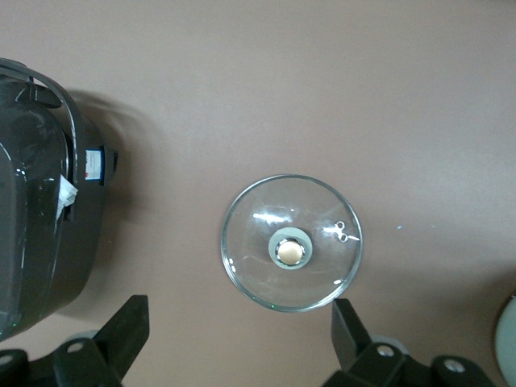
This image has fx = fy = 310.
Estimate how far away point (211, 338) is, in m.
0.572
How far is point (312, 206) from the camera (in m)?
0.532
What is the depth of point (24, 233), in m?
0.382
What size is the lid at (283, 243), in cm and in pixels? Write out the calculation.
Real span ≈ 24.1 cm
Endpoints: (221, 243), (361, 243)
Apparent span = 361 − 221 = 140 px
